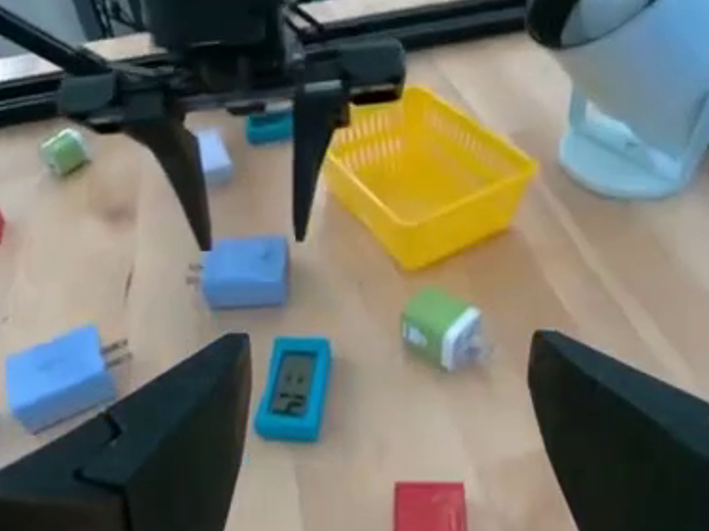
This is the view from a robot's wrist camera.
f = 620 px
<question>Is point 586,366 more distant from the camera than 13 centimeters?</question>
<answer>no</answer>
<question>What's the distance from my viewpoint to point 694,12 in cm?</question>
<answer>36.9</answer>
<question>Distance of point 586,366 relative to point 206,377 in cm?</question>
<answer>5.4</answer>
<question>If I'm looking through this camera, how far away is point 507,393 in cm?</question>
<answer>35.9</answer>
